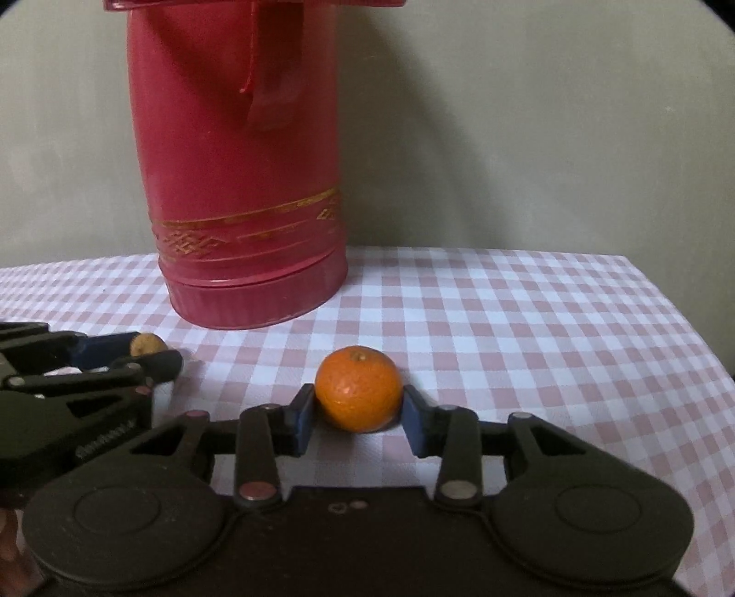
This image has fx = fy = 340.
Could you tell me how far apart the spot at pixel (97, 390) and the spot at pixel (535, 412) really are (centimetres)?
20.6 centimeters.
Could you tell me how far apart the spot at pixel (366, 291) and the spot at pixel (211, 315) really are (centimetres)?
11.4 centimeters.
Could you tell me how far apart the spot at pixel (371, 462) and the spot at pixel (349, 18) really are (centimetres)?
33.1 centimeters.
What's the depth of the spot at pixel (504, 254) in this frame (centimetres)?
30.8 centimeters.
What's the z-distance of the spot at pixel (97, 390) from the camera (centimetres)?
10.3 centimeters.
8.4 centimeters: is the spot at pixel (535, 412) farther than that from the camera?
Yes.
